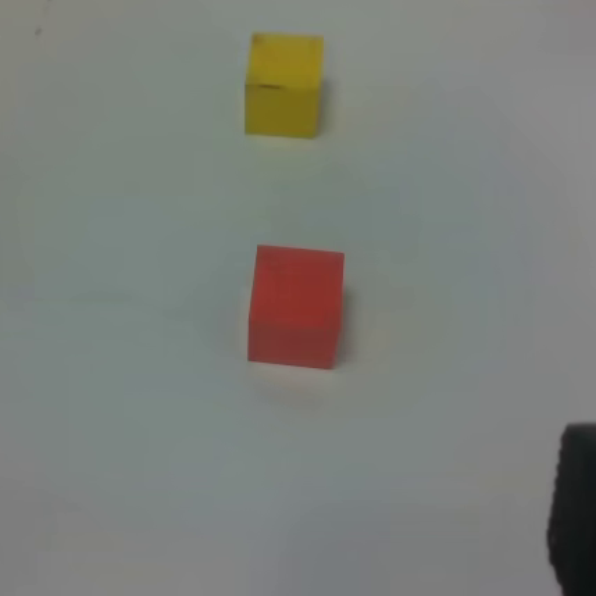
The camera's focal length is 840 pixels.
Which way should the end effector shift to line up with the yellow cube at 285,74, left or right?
It's right for the yellow cube at 285,74.

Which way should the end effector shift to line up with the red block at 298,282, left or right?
It's right for the red block at 298,282.

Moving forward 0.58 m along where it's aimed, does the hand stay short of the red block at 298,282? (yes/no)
no

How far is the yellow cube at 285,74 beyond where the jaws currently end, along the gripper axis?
Around 35.7 cm forward.

